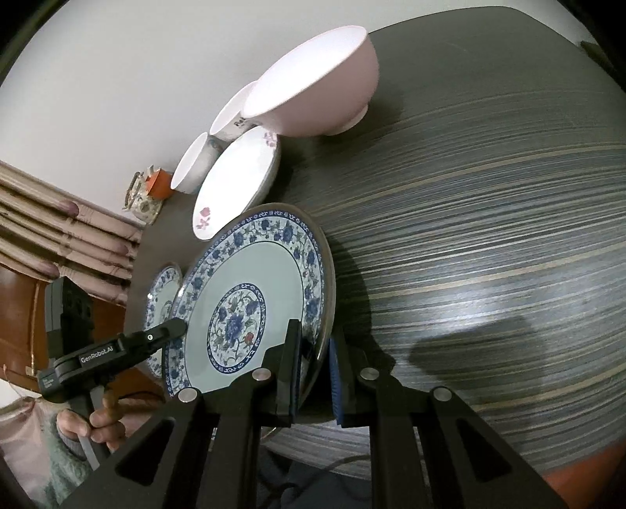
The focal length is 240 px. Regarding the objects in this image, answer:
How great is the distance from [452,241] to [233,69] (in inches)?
20.06

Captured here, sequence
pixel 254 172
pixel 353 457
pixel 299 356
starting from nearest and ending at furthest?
pixel 299 356 → pixel 353 457 → pixel 254 172

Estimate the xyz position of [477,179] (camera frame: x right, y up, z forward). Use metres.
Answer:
(0.116, 0.059, 0.134)

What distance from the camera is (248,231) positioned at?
0.204 metres

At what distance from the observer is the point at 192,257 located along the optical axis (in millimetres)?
348

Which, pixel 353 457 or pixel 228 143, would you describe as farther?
pixel 228 143

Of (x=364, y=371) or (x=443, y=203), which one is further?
(x=443, y=203)

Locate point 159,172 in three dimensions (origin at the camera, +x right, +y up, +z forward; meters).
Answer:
(-0.403, 0.242, 0.520)

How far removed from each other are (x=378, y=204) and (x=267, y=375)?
0.147 m

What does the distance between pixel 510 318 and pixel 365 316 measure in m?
0.096

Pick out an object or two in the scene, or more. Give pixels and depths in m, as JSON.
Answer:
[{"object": "plate", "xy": [254, 305], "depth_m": 0.179}]

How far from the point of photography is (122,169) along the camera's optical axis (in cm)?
60.7

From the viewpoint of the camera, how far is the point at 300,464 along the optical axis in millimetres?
155

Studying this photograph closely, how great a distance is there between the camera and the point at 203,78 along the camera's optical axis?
367 millimetres

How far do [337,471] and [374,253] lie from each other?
164mm

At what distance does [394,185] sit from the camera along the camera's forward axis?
0.173m

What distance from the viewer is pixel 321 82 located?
136 millimetres

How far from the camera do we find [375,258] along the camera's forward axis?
167mm
